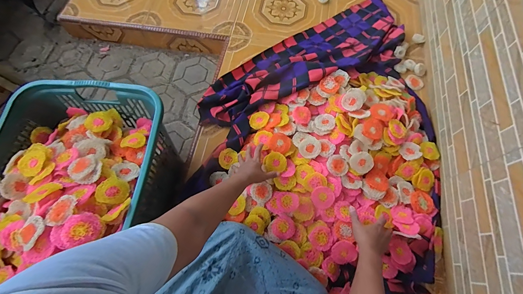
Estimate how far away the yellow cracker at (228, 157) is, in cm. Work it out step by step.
Edges: (228, 148), (228, 169)
Actual span ~ 7.0 cm
Span in the image = 169 - 148 = 21 px
Focal length ~ 250 px
Distance from the camera = focal length * actual span / span in the image = 250 * 7.0 / 21 = 83.3 cm
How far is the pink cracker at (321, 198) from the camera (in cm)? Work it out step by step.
Edges: (310, 197), (335, 197)
Actual span ~ 7.1 cm
Span in the image = 335 - 310 = 25 px
Distance from the camera = focal length * actual span / span in the image = 250 * 7.1 / 25 = 71.0 cm
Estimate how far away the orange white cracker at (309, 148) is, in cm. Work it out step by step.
Edges: (298, 147), (321, 147)
Actual span ~ 7.3 cm
Span in the image = 321 - 298 = 23 px
Distance from the camera = focal length * actual span / span in the image = 250 * 7.3 / 23 = 79.3 cm
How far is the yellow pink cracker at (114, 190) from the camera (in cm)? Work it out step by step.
Edges: (95, 190), (130, 190)
Actual span ~ 8.2 cm
Span in the image = 130 - 95 = 35 px
Distance from the camera = focal length * actual span / span in the image = 250 * 8.2 / 35 = 58.6 cm
